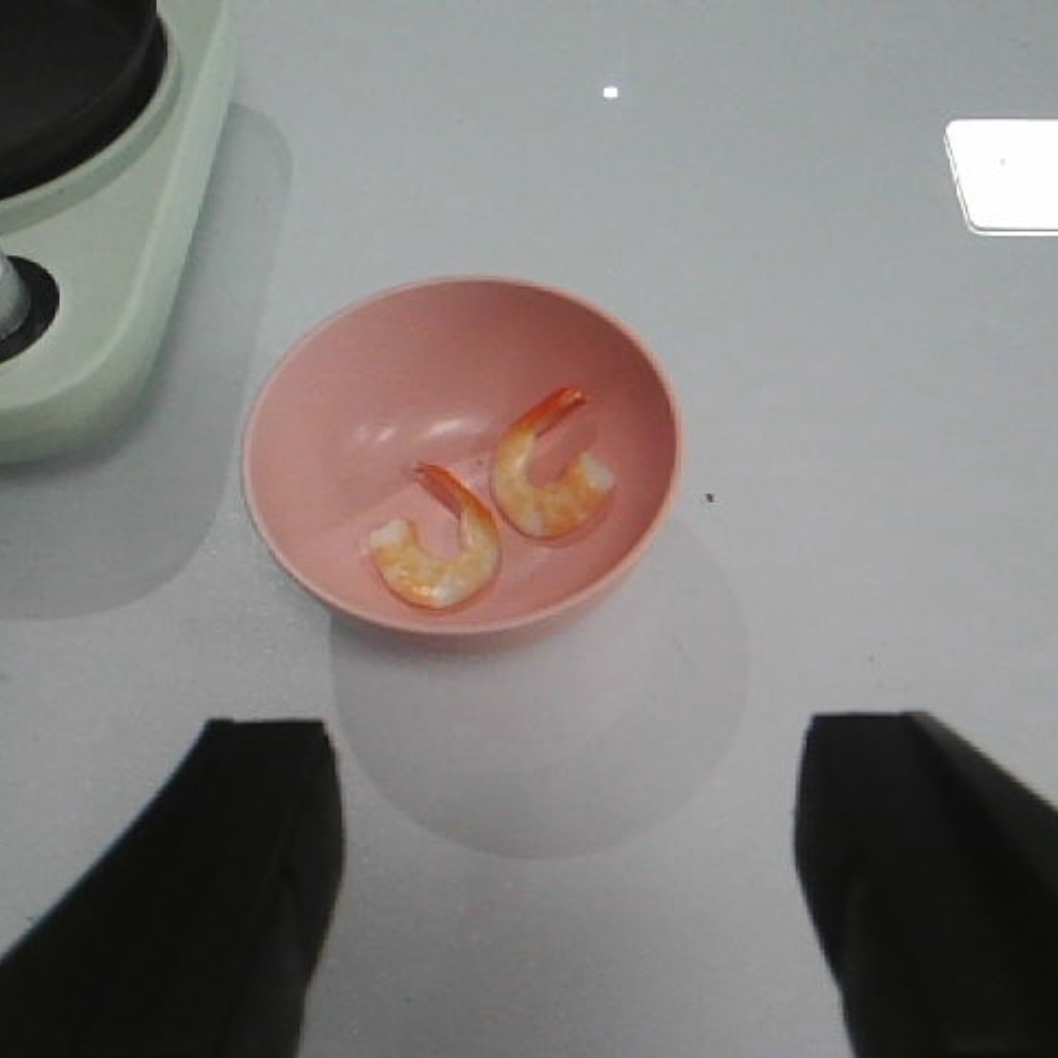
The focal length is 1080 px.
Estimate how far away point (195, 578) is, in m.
0.375
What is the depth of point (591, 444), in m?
0.375
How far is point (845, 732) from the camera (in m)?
0.106
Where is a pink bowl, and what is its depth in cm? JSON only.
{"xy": [415, 373], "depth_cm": 37.7}
